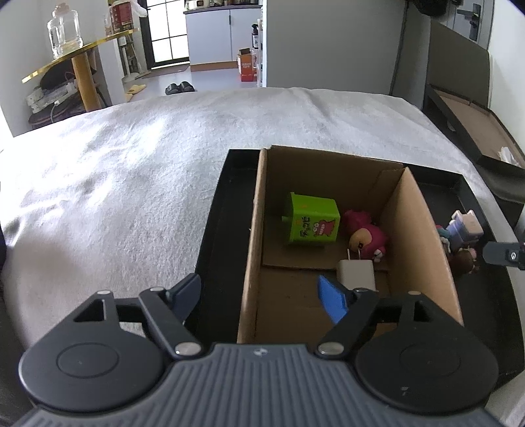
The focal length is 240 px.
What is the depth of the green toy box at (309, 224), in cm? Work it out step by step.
Physical size ≈ 4.7 cm
Opposite edges: (307, 242), (314, 196)
Apparent size = sqrt((314 - 307)^2 + (242 - 196)^2) = 47 px
Depth = focal length * physical size / apparent size = 240 * 4.7 / 47 = 24.0 cm
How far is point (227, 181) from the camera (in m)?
0.333
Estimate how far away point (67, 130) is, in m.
0.556
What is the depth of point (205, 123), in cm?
50.0
